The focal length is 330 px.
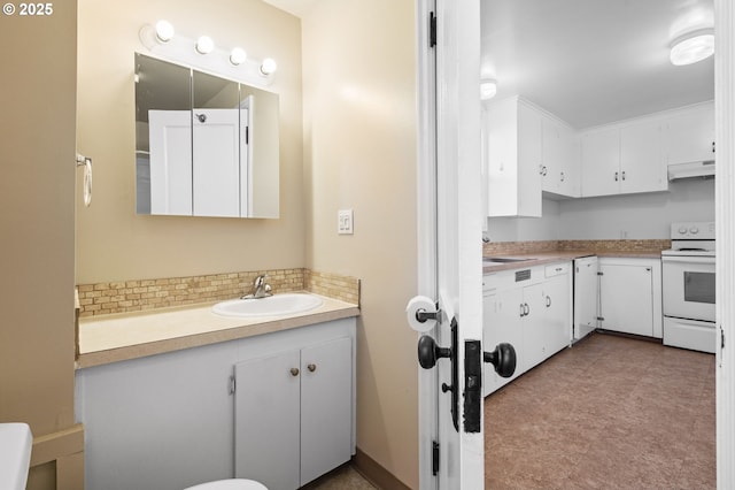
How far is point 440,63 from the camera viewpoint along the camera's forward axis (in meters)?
0.95

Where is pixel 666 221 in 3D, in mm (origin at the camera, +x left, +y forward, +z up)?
(-3556, 3896, 280)

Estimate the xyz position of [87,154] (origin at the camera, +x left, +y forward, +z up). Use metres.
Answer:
(1.19, 1.39, 0.38)

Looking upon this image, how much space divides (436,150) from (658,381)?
2834mm

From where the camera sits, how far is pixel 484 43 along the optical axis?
223 cm

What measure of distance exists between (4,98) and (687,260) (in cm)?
471

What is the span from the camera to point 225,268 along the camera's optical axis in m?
1.78

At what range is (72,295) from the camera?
2.92 feet

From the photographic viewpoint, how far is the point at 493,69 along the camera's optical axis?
2600mm

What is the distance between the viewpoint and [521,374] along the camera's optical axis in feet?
8.68

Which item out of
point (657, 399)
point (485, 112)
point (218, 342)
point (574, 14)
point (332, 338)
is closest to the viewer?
point (218, 342)

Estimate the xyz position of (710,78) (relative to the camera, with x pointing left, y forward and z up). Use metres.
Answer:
(-2.96, 2.83, 1.43)

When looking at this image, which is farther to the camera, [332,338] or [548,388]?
[548,388]

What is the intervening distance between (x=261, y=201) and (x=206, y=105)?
541 mm

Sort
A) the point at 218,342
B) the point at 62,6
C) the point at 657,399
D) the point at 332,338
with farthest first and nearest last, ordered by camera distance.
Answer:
the point at 657,399 → the point at 332,338 → the point at 218,342 → the point at 62,6

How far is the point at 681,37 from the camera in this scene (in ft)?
7.00

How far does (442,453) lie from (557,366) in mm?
2314

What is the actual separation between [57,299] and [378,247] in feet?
3.52

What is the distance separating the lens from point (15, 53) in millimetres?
808

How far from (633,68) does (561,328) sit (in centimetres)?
227

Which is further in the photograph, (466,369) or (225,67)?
(225,67)

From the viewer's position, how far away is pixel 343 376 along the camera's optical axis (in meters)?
1.57

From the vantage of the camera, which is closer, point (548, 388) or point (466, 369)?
point (466, 369)
